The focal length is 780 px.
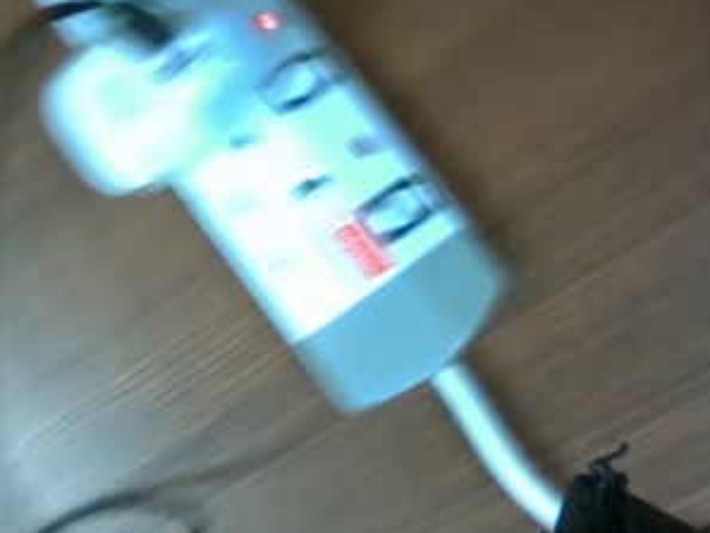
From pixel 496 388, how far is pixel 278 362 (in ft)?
0.25

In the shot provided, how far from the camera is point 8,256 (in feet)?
0.99

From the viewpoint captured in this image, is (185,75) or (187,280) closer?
(185,75)

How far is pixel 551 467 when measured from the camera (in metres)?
0.28

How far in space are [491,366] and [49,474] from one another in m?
0.18

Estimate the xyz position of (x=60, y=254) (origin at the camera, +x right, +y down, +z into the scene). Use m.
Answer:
(-0.119, -0.004, 0.299)

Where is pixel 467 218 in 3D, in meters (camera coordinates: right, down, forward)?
(0.037, -0.017, 0.280)

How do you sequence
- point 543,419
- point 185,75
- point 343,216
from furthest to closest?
1. point 543,419
2. point 343,216
3. point 185,75

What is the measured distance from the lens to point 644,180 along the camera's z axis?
273 mm

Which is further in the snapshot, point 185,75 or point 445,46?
point 445,46

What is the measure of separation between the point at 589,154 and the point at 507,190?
0.03 m

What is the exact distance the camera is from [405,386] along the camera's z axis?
0.26 m

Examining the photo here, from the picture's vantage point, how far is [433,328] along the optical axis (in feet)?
0.86

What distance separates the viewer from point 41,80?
294 mm

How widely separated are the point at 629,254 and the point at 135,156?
16.3 cm

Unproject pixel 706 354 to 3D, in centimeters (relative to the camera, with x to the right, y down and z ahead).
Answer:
(10.8, 2.7, 27.6)

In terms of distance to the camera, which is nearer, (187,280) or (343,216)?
(343,216)

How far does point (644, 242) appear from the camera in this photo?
27.5 cm

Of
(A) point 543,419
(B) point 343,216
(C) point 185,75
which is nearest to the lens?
(C) point 185,75

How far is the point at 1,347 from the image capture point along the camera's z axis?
304 millimetres

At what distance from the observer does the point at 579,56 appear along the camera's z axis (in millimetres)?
273

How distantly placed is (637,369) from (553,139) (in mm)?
79

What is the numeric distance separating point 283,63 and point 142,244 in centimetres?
9.0
